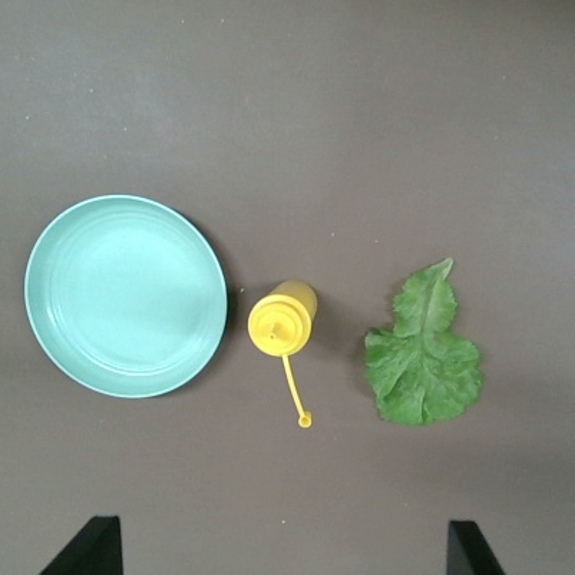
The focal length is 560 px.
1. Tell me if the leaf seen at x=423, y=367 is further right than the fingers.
yes
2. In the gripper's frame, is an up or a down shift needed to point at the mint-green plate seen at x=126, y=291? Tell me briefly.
Shift up.
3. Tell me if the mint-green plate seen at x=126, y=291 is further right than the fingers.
no
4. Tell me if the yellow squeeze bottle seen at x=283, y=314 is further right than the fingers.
no
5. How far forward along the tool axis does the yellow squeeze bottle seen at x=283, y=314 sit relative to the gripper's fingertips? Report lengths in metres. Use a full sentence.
The remaining forward travel before the fingers are even with the yellow squeeze bottle seen at x=283, y=314 is 0.25 m.
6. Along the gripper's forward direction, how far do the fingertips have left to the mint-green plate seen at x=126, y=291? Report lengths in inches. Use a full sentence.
Projected onto the approach axis, the distance from the fingertips to the mint-green plate seen at x=126, y=291 comes to 16 in.
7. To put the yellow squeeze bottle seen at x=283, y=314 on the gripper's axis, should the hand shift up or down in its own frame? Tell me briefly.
The gripper should go up.
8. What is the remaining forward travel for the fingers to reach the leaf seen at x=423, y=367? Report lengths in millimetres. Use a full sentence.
Measured along the approach axis, the fingertips are short of the leaf seen at x=423, y=367 by 392 mm.
